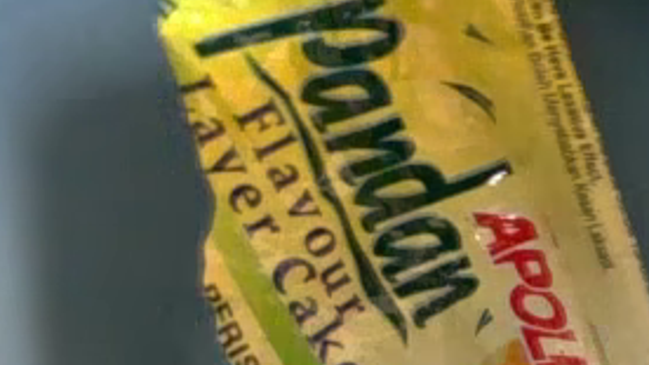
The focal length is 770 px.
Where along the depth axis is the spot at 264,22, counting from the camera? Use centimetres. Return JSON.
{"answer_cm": 8.3}
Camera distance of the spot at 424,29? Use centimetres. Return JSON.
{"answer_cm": 7.9}
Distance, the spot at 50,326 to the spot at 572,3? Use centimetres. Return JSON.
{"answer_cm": 7.4}
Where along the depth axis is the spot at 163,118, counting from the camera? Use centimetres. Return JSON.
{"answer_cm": 9.7}
